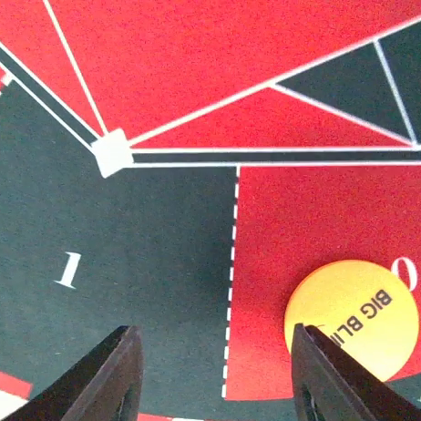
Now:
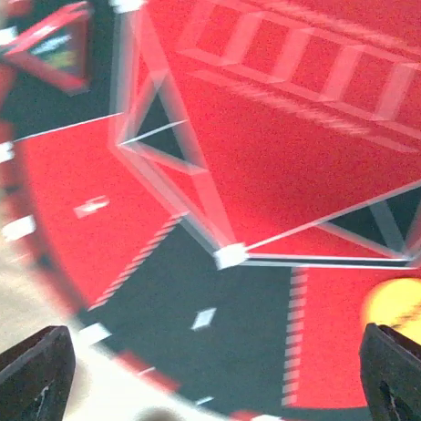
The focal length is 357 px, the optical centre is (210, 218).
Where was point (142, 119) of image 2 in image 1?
out of view
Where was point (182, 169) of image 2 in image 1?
out of view
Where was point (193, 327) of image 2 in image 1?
[60, 282]
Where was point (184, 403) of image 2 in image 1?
hidden
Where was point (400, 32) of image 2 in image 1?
out of view
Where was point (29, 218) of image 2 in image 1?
out of view
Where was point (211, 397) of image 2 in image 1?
hidden
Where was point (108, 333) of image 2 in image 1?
out of view
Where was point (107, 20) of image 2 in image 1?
out of view
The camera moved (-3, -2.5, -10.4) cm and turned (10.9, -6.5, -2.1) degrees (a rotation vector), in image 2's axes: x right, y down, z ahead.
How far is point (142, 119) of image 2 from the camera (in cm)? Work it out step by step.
In image 1: out of view, so can't triangulate
Depth by eye ≈ 25.4 cm
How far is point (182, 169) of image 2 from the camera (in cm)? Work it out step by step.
In image 1: out of view, so can't triangulate
Depth by eye ≈ 24.7 cm
